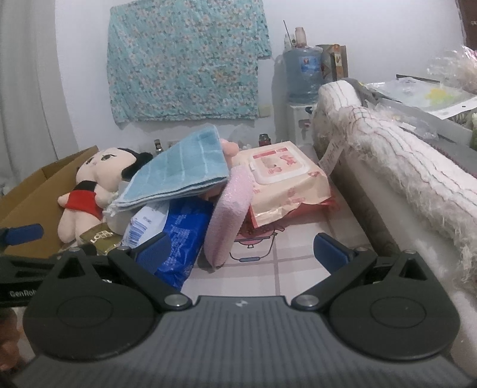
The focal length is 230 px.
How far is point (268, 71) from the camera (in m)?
1.558
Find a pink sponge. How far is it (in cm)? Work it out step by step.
Pixel: (232, 206)
Opposite edges: (214, 210), (242, 222)
Span in the image = sqrt((242 - 214)**2 + (222 - 210)**2) = 30 px
True span ~ 3.2 cm
Depth = focal length * true span / span in the image = 230 * 3.2 / 30 = 24.5 cm
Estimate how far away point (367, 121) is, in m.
0.251
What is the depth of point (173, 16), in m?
1.341
